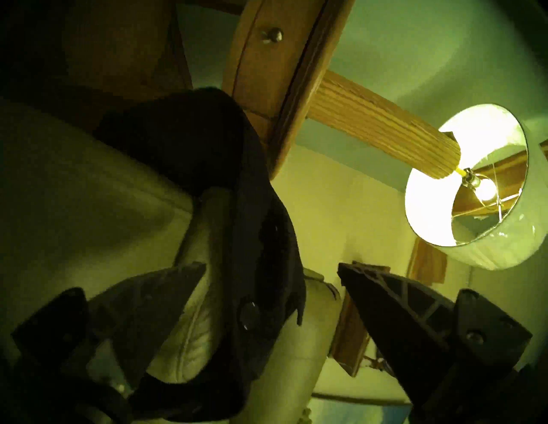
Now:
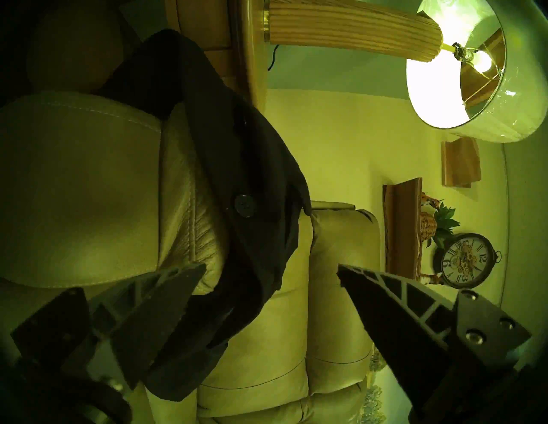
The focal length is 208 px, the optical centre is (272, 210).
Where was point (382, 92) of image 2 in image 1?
[378, 178]
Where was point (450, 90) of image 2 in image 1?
[443, 206]
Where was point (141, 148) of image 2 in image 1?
[168, 236]
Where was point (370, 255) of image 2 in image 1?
[326, 333]
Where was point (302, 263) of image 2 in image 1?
hidden
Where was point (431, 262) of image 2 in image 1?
[376, 347]
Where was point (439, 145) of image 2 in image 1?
[414, 240]
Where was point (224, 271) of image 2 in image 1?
[205, 367]
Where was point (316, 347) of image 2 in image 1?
[246, 408]
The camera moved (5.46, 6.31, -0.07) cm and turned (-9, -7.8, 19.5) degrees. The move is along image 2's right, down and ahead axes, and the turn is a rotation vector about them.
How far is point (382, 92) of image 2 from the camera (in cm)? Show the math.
Match in image 1: (378, 178)
Lens distortion: too large to triangulate
Depth ≈ 123.0 cm
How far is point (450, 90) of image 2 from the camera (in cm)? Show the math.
Match in image 1: (443, 206)
Lens distortion: too large to triangulate
Depth ≈ 59.6 cm
